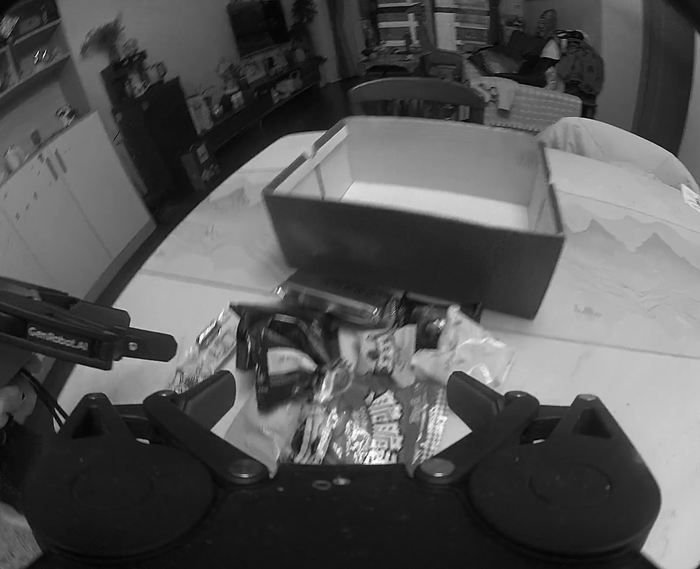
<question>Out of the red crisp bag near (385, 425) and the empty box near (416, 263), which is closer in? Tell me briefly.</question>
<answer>The red crisp bag, by the look of it.</answer>
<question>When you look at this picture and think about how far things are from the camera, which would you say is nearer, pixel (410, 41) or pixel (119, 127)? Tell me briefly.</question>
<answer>Pixel (119, 127) sits closer.</answer>
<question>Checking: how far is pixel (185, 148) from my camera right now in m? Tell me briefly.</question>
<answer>Maybe 2.09 meters.</answer>
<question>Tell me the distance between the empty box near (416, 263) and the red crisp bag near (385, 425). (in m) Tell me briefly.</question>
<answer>Looks like 0.14 meters.</answer>
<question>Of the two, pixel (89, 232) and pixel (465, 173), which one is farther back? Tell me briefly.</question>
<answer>That would be pixel (89, 232).</answer>
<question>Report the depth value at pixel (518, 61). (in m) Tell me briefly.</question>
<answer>About 1.70 meters from the camera.</answer>
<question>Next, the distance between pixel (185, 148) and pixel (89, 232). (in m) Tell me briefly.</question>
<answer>~1.00 meters</answer>
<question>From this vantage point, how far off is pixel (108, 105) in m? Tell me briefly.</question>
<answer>Approximately 1.58 meters.</answer>
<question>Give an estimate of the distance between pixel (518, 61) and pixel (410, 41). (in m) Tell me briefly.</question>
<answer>Close to 2.17 meters.</answer>
